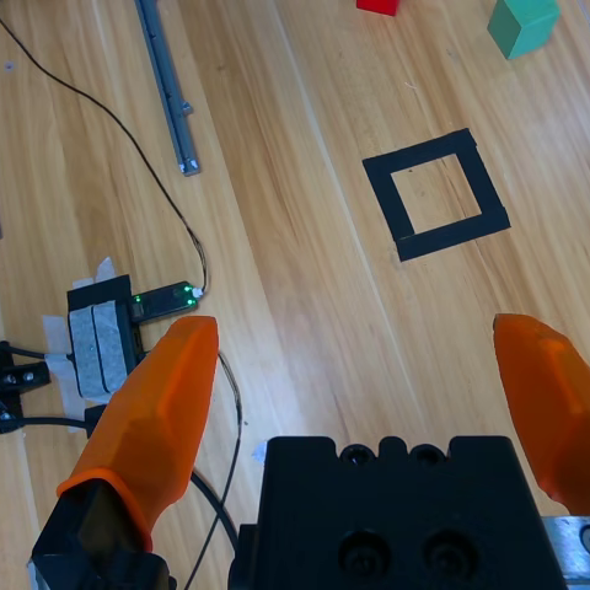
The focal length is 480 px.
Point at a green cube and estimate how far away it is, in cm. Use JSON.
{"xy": [523, 23], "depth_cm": 41.6}
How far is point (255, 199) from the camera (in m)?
0.431
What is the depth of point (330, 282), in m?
0.413
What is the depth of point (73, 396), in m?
0.396
